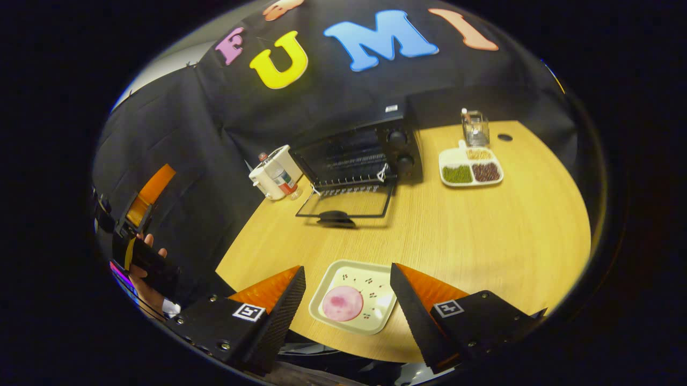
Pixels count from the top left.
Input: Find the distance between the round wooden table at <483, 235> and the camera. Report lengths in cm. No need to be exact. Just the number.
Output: 22
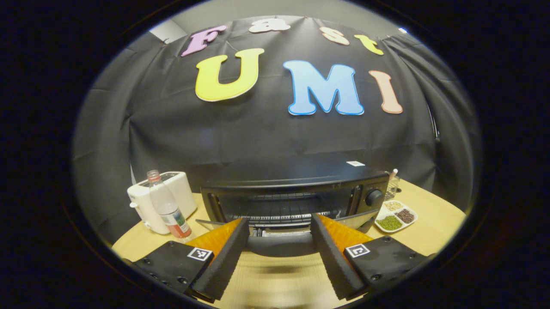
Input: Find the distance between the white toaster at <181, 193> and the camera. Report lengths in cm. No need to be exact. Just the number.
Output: 34
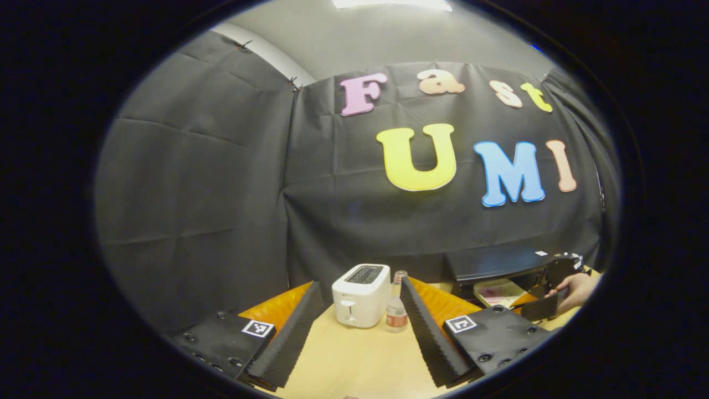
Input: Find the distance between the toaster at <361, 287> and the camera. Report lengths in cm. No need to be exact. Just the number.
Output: 41
